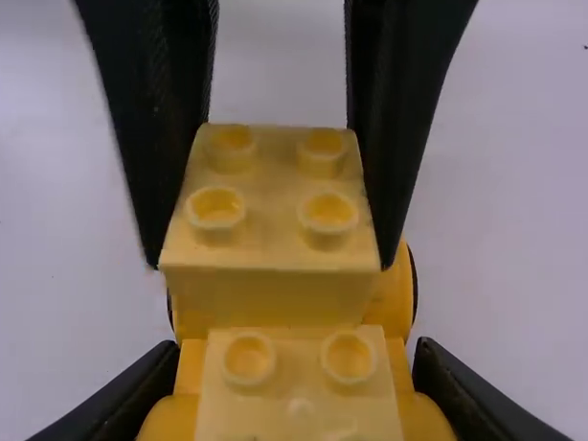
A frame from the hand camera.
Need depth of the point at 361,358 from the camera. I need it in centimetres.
About 6.4 centimetres.
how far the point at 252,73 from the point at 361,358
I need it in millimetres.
I get 177 millimetres.
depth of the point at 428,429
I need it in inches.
The camera is 2.6 inches from the point at 428,429.
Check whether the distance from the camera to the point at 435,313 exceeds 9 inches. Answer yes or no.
no
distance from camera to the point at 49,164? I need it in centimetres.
That's 15.0 centimetres.
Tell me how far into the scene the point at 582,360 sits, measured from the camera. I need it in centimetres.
Estimated at 11.1 centimetres.
